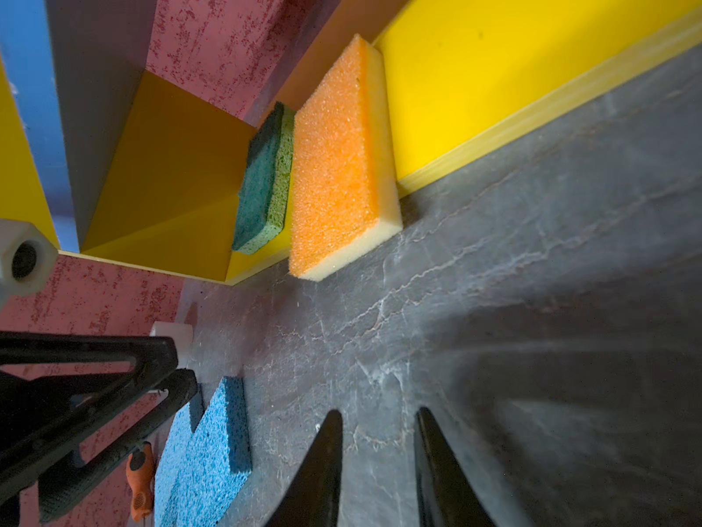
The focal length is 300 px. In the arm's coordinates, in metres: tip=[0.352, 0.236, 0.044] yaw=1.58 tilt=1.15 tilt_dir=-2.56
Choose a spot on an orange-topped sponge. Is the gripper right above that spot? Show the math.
Orange-topped sponge: at (345, 216)
Where the gripper would land: (433, 418)
Offset right in the image: about -0.016 m
Offset up in the image: about 0.078 m
Image right, in the arm's axes = (cos(yaw), sin(yaw)) = (cos(1.58), sin(1.58)) = (-0.009, 1.000)
Image up, in the arm's axes = (-sin(yaw), cos(yaw)) = (-1.000, -0.009)
Move = offset right * image right + offset up * image up = -0.016 * (-0.009, 1.000) + 0.078 * (-1.000, -0.009) = (-0.078, -0.017) m
Goal = tip + move = (0.352, 0.236) + (-0.078, -0.017) = (0.274, 0.219) m
Length of the move = sqrt((-0.078)^2 + (-0.017)^2) = 0.080 m
Lined up (within 0.02 m)? 0.080 >= 0.02, so no
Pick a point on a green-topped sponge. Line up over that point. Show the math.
Green-topped sponge: at (275, 222)
Where the gripper would land: (433, 418)
Offset right in the image: about -0.120 m
Offset up in the image: about 0.122 m
Image right, in the arm's axes = (cos(yaw), sin(yaw)) = (cos(1.58), sin(1.58)) = (-0.009, 1.000)
Image up, in the arm's axes = (-sin(yaw), cos(yaw)) = (-1.000, -0.009)
Move = offset right * image right + offset up * image up = -0.120 * (-0.009, 1.000) + 0.122 * (-1.000, -0.009) = (-0.121, -0.121) m
Goal = tip + move = (0.352, 0.236) + (-0.121, -0.121) = (0.231, 0.115) m
Length of the move = sqrt((-0.121)^2 + (-0.121)^2) = 0.171 m
Lined up already (within 0.02 m)? 0.171 >= 0.02, so no
